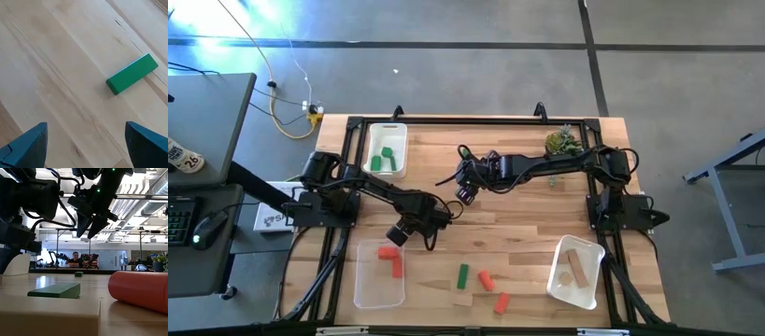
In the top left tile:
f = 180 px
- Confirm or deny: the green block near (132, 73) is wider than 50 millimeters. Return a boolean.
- false
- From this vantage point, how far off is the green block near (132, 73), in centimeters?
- 24.3 centimeters
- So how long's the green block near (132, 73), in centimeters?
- 7.7 centimeters
